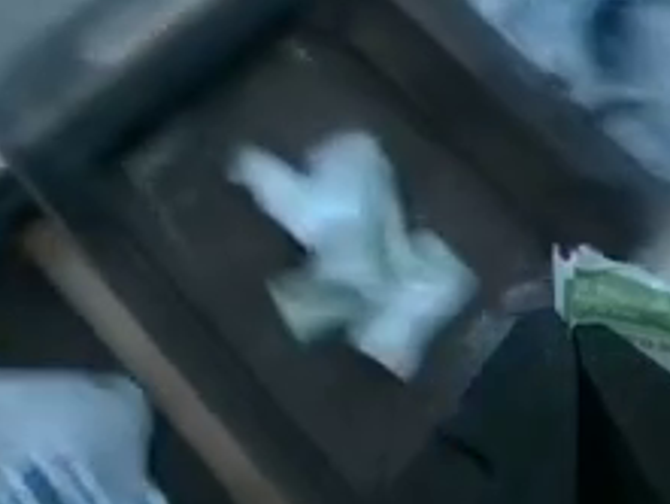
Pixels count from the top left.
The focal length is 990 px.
Operator: what is distance of pixel (371, 484) to the camera
Tell me briefly.
Robot: Close to 0.354 m.
Operator: is pixel (274, 89) more distant from the lens than pixel (53, 478)
Reply YES or NO.
Robot: YES
Operator: Report the depth value at pixel (86, 365). Tell me briefly.
Robot: Estimated at 0.384 m.
